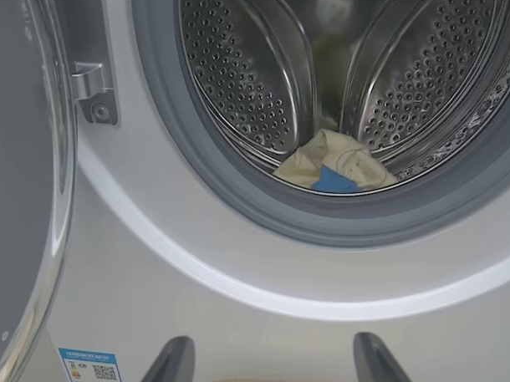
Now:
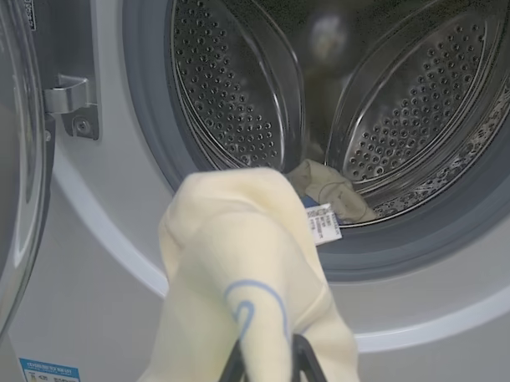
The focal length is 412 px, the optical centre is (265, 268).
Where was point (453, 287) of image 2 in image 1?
[481, 243]
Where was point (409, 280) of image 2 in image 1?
[436, 240]
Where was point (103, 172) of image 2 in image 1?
[124, 157]
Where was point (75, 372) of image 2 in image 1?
[112, 358]
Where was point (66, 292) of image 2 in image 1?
[98, 279]
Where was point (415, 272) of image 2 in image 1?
[442, 231]
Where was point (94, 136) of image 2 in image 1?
[112, 121]
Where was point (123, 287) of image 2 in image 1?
[152, 270]
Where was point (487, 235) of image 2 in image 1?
out of view
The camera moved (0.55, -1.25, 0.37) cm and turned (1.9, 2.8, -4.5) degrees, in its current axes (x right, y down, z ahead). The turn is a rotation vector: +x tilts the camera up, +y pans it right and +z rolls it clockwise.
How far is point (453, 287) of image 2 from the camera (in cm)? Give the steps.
In image 1: (481, 243)
Lens distortion: small
With the camera's turn undone = (481, 243) rotated by (-1.9, -2.8, 4.5) degrees = (457, 273)
Shift in y = 273 − 287 = -14 px
Pixels from centre = 273 − 268 = 5 px
Depth = (focal length × move down − pixels from centre × move ahead) / shift = (412 × (-1.25) − 5 × 0.37) / (-14) = (-515 − 1.85) / (-14) = -516.85 / (-14) = 36.9 cm
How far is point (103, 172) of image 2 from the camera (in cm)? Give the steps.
In image 1: (124, 157)
Lens distortion: small
With the camera's turn undone = (124, 157) rotated by (-1.9, -2.8, 4.5) degrees = (111, 158)
Shift in y = 158 − 172 = -14 px
Pixels from centre = 158 − 268 = -110 px
Depth = (focal length × move down − pixels from centre × move ahead) / shift = (412 × (-1.25) − (-110) × 0.37) / (-14) = (-515 − (-40.7)) / (-14) = -474.3 / (-14) = 33.9 cm
